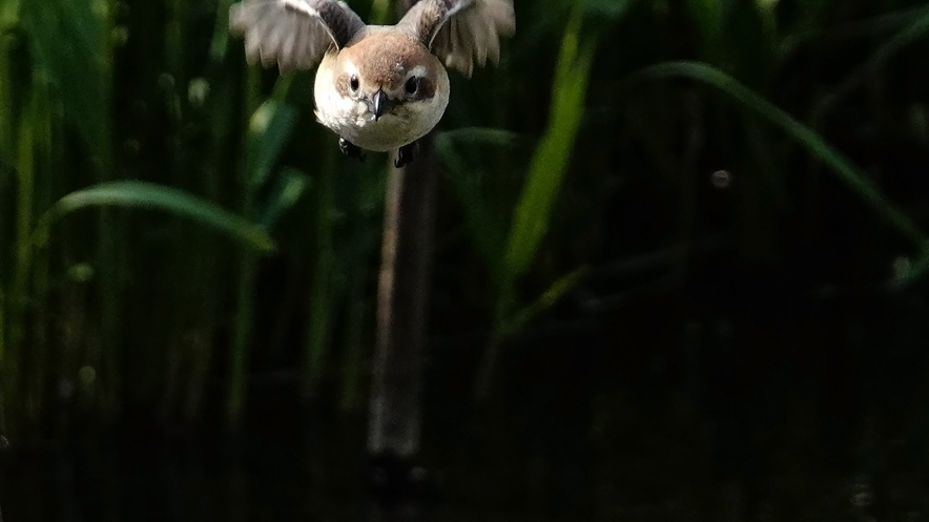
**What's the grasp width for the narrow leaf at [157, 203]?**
about 0.02 metres

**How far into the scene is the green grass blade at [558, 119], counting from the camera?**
about 1.59 metres

